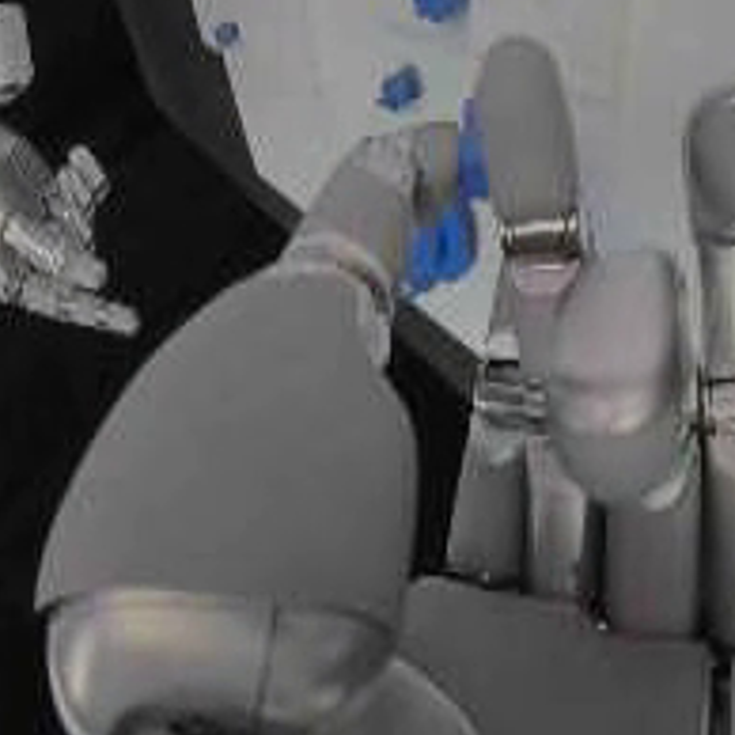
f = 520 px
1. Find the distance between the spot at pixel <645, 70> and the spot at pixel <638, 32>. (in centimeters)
Approximately 1.0 cm.
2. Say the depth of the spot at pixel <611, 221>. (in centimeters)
Approximately 18.2 cm.
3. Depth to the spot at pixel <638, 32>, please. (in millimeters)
Approximately 130 mm.
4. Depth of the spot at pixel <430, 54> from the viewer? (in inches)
Approximately 7.9 in.
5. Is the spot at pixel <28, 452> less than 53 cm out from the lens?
No.
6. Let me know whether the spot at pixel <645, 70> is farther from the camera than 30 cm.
No.
